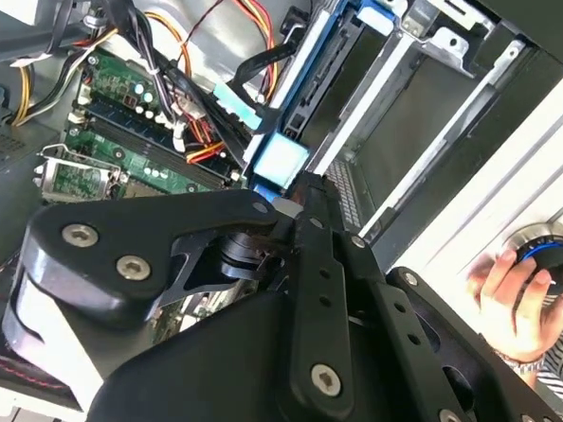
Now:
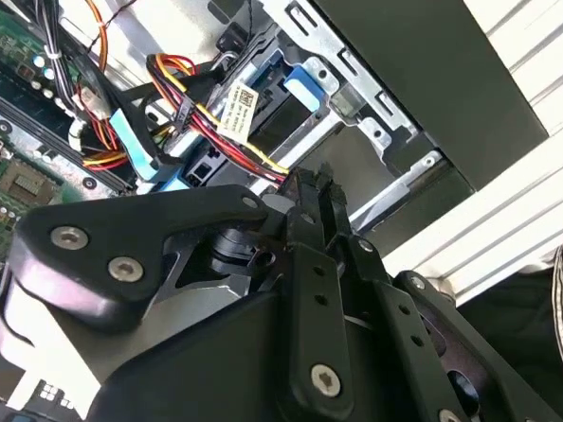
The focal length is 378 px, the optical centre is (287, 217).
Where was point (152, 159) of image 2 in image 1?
[255, 111]
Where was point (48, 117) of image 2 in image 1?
[152, 134]
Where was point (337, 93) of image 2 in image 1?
[407, 14]
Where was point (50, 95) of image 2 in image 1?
[151, 115]
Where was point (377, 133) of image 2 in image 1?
[453, 42]
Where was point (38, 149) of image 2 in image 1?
[147, 166]
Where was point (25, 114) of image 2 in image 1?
[135, 134]
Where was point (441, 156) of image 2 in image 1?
[524, 44]
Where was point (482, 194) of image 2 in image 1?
out of view
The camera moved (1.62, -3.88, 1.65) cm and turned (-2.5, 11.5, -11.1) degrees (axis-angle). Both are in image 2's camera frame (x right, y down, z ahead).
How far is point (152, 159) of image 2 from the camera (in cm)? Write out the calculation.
Same point in image 1: (255, 111)
Lens distortion: small
Without the rotation = (255, 111) rotated by (2.5, -11.5, 11.1) degrees = (200, 77)
Disparity in y = 77 - 159 = -82 px
Pixels from centre = 77 - 217 = -140 px
Depth = (focal length * move down - pixels from centre * move ahead) / disparity = (378 * (-3.88) - (-140) * 1.65) / (-82) = (-1466.64 - (-231)) / (-82) = -1235.64 / (-82) = 15.1 cm
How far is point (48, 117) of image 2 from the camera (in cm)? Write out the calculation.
Same point in image 1: (152, 134)
Lens distortion: small
Without the rotation = (152, 134) rotated by (2.5, -11.5, 11.1) degrees = (80, 73)
Disparity in y = 73 - 117 = -44 px
Pixels from centre = 73 - 217 = -144 px
Depth = (focal length * move down - pixels from centre * move ahead) / disparity = (378 * (-3.88) - (-144) * 1.65) / (-44) = (-1466.64 - (-237.6)) / (-44) = -1229.04 / (-44) = 27.9 cm
